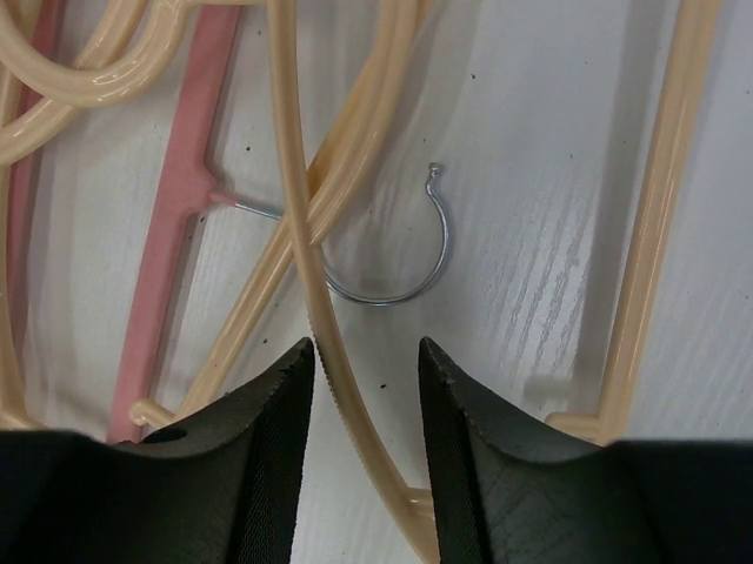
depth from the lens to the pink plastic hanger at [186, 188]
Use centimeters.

approximately 15.5 centimetres

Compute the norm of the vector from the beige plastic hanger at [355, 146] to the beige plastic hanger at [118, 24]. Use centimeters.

approximately 8.3 centimetres

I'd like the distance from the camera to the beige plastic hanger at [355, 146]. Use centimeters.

approximately 13.1 centimetres

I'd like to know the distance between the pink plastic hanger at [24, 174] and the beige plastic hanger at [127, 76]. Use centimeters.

approximately 6.6 centimetres

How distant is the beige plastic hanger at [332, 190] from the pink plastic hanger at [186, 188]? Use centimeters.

approximately 5.6 centimetres

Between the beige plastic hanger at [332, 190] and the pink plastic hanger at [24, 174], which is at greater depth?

the pink plastic hanger

